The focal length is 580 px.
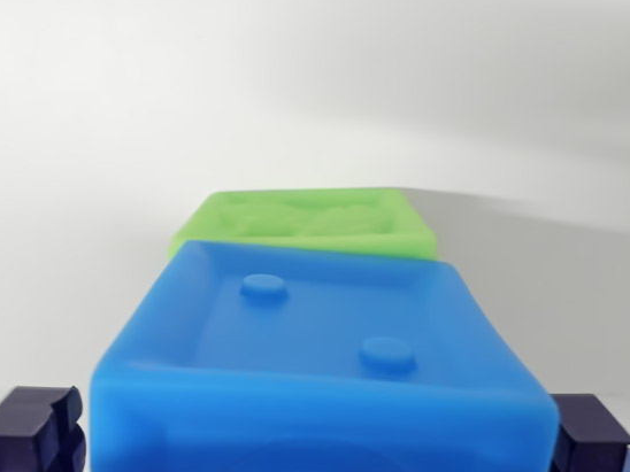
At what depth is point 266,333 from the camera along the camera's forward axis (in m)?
0.080

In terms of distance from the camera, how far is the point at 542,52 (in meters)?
0.151

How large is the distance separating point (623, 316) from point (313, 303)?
12.0cm

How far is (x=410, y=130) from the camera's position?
0.156 metres

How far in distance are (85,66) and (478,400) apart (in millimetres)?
131

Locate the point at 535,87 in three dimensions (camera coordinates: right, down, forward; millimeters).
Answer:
(57, -39, 153)

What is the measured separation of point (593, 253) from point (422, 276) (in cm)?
8.6

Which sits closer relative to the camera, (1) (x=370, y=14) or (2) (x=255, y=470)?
(2) (x=255, y=470)

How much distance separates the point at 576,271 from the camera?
166 millimetres

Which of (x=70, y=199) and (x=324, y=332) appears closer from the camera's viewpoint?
(x=324, y=332)

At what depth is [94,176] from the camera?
160mm

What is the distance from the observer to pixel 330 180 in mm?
160

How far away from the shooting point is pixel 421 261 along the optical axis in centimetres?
11.2

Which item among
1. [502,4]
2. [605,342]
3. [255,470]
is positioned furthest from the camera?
[605,342]

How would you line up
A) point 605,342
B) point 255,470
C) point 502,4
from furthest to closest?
point 605,342 > point 502,4 > point 255,470

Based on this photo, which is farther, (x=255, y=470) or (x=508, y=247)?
(x=508, y=247)

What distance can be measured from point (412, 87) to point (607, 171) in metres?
0.058

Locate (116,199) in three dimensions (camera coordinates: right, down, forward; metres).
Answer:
(-0.055, -0.010, 0.161)

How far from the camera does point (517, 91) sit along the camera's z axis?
0.504ft

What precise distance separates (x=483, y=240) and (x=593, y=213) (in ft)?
0.101

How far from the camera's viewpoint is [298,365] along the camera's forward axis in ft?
0.240

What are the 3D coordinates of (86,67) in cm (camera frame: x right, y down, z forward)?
(-5.9, -4.4, 15.3)

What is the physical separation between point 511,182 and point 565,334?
0.049 meters
